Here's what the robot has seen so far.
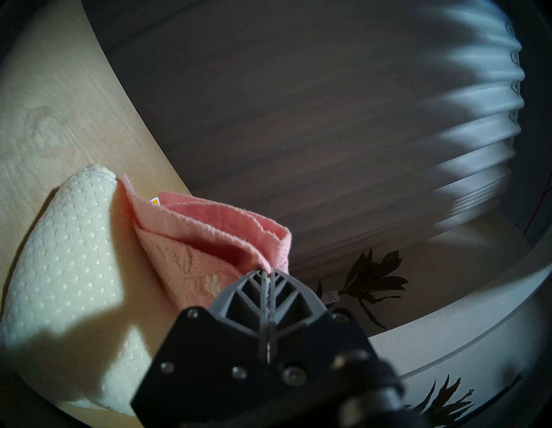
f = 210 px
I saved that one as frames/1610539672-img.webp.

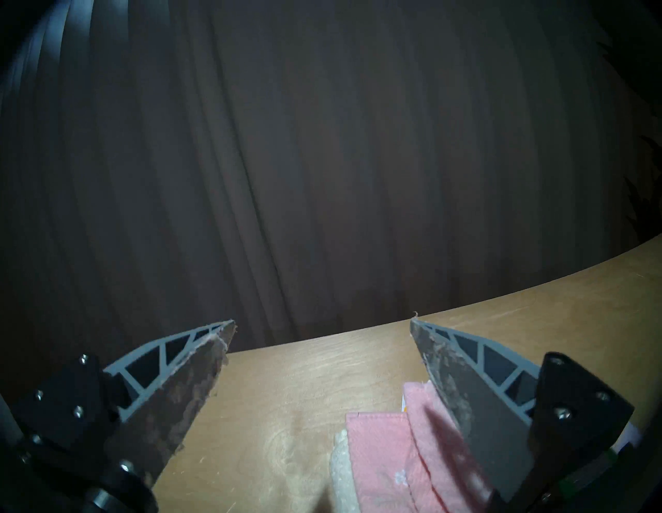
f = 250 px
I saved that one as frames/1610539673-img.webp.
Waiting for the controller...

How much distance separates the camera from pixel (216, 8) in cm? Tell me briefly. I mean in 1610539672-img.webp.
Somewhere near 58.8 centimeters.
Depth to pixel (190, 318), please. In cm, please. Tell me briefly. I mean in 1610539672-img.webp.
Around 7.3 centimeters.
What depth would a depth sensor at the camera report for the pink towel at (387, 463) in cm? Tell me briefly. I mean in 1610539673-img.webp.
Depth: 13.6 centimeters.
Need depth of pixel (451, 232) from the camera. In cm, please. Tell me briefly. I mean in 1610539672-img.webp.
It's roughly 163.6 centimeters from the lens.
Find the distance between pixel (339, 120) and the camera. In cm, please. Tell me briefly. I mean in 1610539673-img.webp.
That's 79.9 centimeters.
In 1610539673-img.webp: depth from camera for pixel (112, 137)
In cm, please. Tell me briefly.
I'd say 79.4 centimeters.
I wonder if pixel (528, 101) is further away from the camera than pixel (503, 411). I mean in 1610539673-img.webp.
yes
